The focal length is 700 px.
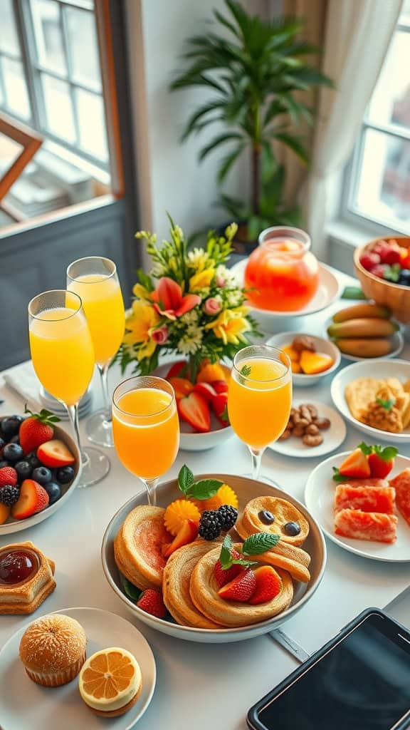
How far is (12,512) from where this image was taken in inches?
46.1

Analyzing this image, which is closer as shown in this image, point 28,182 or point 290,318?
point 290,318

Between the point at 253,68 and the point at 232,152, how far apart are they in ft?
1.76

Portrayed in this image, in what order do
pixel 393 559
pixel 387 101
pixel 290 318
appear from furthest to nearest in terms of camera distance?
pixel 387 101 > pixel 290 318 > pixel 393 559

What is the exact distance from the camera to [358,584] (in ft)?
3.55

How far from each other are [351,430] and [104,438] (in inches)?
19.3

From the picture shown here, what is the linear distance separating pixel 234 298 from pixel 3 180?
1648 mm

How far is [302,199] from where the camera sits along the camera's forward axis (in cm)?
306

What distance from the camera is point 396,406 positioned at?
139cm

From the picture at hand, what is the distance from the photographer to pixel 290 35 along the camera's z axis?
2436 mm

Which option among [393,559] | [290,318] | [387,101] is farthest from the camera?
[387,101]

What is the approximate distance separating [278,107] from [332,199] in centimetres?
57

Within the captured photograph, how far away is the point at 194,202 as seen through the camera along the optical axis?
118 inches

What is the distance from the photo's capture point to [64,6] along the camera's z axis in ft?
8.47

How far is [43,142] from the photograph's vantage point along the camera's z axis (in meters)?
2.78

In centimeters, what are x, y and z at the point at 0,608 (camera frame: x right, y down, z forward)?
(-30, 36, 103)

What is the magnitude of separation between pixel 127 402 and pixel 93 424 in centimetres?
37

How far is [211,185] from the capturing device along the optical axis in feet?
9.87

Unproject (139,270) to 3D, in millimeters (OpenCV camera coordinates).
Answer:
(-131, -189, 1408)

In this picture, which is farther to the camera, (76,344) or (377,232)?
(377,232)

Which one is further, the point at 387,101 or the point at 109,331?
the point at 387,101

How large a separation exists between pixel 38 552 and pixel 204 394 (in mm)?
442

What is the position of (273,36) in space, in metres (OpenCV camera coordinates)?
(0.24, -1.14, 2.43)
